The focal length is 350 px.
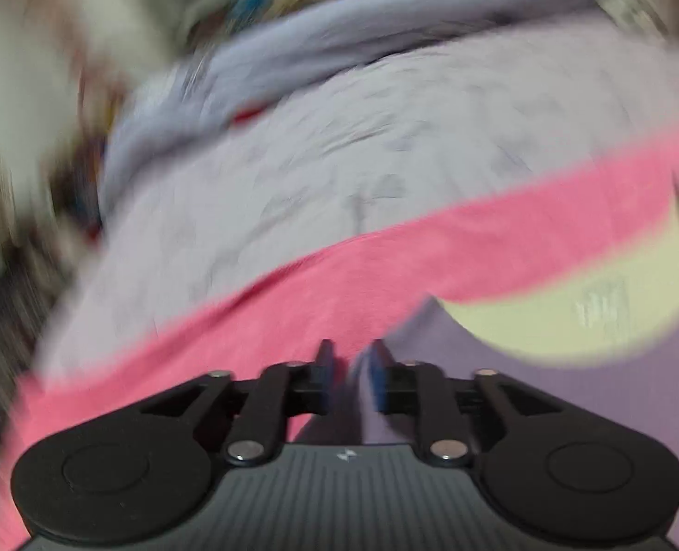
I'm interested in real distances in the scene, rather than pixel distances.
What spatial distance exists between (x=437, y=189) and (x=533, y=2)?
0.672 m

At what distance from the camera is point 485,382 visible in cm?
8.5

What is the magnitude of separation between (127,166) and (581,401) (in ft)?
2.653

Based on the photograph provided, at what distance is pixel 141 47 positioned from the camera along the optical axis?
59.46 inches

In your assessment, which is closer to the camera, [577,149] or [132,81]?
[577,149]

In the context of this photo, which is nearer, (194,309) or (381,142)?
(194,309)

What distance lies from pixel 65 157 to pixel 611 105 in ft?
6.283

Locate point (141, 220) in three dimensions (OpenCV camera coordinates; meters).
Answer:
(-0.291, -0.079, 0.443)

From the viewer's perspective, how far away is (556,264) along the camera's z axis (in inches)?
6.13

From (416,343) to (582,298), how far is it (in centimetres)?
8.4

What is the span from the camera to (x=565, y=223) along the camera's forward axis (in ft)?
0.564

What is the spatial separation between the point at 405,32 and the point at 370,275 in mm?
616

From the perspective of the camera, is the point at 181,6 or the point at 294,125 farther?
the point at 181,6

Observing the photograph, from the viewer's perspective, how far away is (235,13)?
191.7 cm

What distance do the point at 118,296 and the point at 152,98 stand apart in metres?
0.513

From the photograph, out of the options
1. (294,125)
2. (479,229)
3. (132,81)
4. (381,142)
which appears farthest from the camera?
(132,81)

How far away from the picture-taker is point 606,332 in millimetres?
116

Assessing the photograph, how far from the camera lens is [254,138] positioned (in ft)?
1.571

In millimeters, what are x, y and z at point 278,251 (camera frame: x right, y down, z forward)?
(-46, -18, 259)

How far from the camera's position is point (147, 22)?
4.658 ft

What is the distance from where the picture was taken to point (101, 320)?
0.303 m

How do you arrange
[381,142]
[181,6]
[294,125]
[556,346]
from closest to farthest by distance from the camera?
[556,346] < [381,142] < [294,125] < [181,6]

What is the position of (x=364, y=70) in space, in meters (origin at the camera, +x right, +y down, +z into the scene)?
(0.043, -0.372, 0.546)
